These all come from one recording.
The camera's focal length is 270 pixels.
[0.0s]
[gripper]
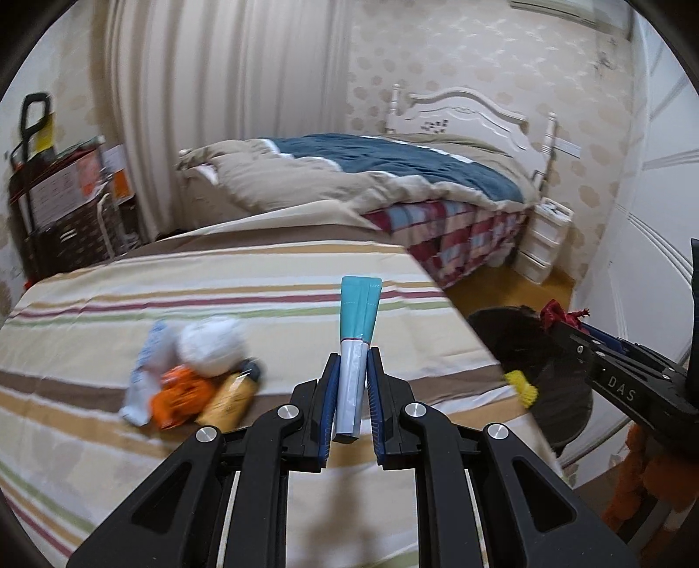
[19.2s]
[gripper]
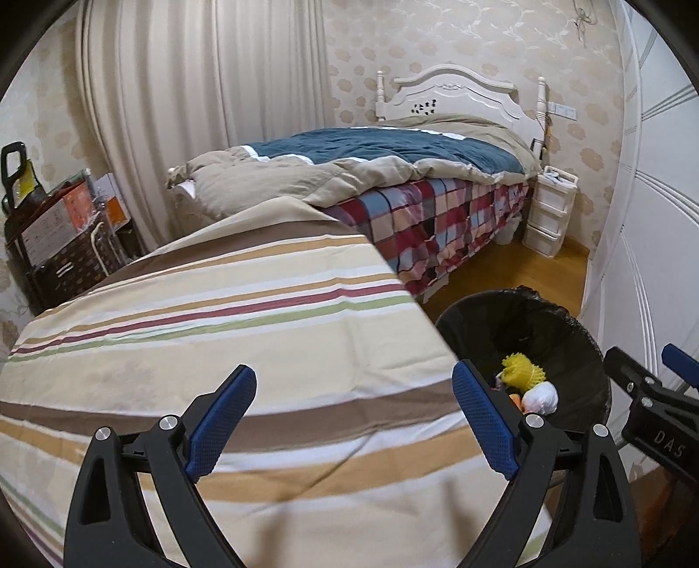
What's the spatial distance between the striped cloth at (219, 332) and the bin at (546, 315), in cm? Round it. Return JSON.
{"value_cm": 44}

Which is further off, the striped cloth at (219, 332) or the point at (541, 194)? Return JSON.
{"value": "point at (541, 194)"}

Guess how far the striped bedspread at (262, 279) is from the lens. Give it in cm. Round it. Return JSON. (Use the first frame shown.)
{"value_cm": 32}

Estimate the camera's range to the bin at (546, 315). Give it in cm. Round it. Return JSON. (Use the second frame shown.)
{"value_cm": 34}

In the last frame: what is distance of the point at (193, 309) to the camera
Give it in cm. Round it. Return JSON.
{"value_cm": 26}

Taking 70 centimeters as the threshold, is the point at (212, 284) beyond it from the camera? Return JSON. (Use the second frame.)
{"value": false}

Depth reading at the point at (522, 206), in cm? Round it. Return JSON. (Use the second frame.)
{"value_cm": 145}

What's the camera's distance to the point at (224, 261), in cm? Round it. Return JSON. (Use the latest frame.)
{"value_cm": 33}

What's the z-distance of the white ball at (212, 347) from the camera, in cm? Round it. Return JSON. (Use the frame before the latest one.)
{"value_cm": 17}

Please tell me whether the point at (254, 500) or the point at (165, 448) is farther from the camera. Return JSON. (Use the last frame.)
{"value": "point at (254, 500)"}

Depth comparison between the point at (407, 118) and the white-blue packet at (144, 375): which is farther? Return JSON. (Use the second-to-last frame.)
{"value": "point at (407, 118)"}

